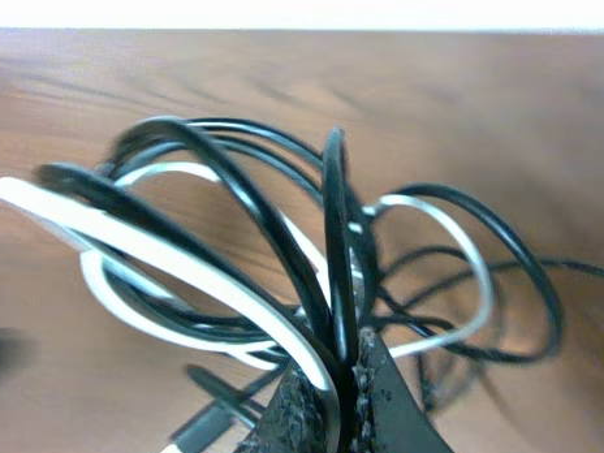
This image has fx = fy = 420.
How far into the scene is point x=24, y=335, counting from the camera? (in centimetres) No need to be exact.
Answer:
42 cm
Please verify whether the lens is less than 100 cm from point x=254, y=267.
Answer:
yes
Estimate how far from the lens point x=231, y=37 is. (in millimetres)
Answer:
551 mm
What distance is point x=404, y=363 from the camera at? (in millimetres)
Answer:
316 mm
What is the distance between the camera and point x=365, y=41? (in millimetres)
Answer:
483 mm
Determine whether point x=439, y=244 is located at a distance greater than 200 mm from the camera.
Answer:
yes
